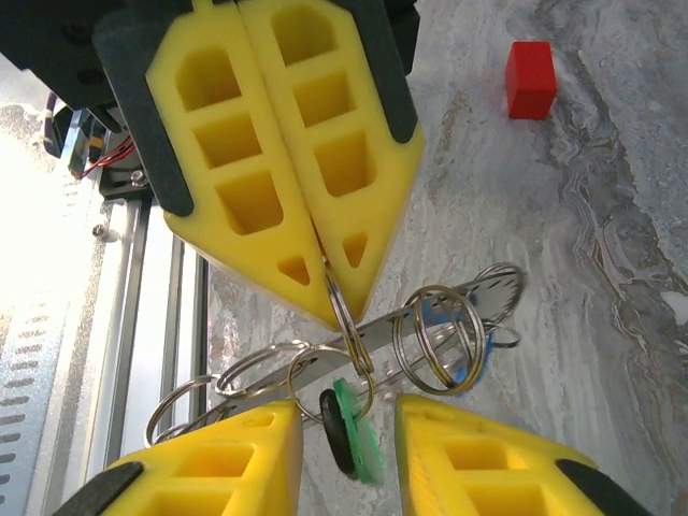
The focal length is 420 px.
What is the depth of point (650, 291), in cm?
25.8
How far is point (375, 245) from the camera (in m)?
0.082
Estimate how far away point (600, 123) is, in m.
0.331
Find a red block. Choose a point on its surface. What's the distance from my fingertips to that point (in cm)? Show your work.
Where the fingertips would meet: pixel (350, 417), depth: about 9.3 cm
Red block: pixel (531, 80), depth: about 31.9 cm
Ahead = object depth - fingertip depth = 31.9 - 9.3 = 22.6 cm
Right of the fingertips: about 14.2 cm
Down from the fingertips: about -17.2 cm
Distance = sqrt(ahead^2 + right^2 + down^2) = sqrt(22.6^2 + 14.2^2 + (-17.2)^2) = 31.8 cm
